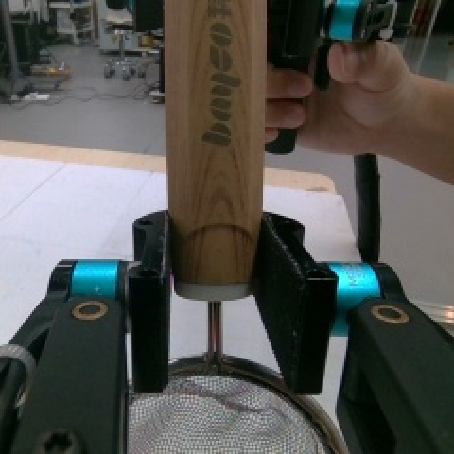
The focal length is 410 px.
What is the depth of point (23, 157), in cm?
63.1
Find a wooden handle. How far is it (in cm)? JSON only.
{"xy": [214, 27], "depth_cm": 8.8}
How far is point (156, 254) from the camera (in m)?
0.09
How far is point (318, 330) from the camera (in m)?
0.08
